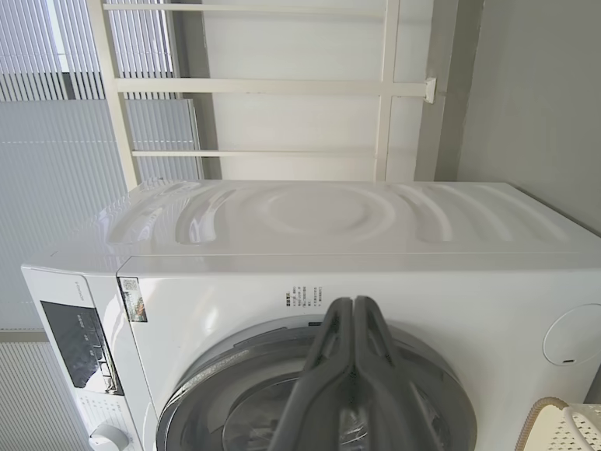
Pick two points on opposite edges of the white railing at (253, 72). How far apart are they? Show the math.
Physical size ~ 75.4 cm
Endpoints: (101, 78), (394, 68)
Size in the image = sqrt((394 - 101)**2 + (78 - 68)**2) = 293 px
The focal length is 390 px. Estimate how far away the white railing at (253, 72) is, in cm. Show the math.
Depth = focal length * physical size / size in the image = 390 * 75.4 / 293 = 100.4 cm
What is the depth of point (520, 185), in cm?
81.2
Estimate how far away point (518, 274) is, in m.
0.463
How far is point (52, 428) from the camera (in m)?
1.639
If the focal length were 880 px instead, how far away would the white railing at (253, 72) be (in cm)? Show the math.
Depth = focal length * physical size / size in the image = 880 * 75.4 / 293 = 226.5 cm
